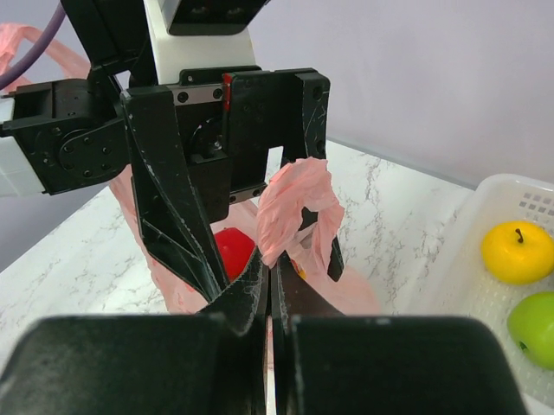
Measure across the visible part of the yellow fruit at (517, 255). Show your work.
Actual span ≈ 7.6 cm
Edges: (517, 221), (517, 284)
Span in pixels = 284 - 221 = 63 px
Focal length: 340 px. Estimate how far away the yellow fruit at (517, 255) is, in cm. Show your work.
Depth = focal length × actual span / span in pixels = 340 × 7.6 / 63 = 41.0 cm
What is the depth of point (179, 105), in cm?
17.7
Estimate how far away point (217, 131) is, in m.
0.204
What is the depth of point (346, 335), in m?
0.033
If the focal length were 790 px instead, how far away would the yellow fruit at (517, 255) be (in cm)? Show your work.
Depth = focal length × actual span / span in pixels = 790 × 7.6 / 63 = 95.3 cm
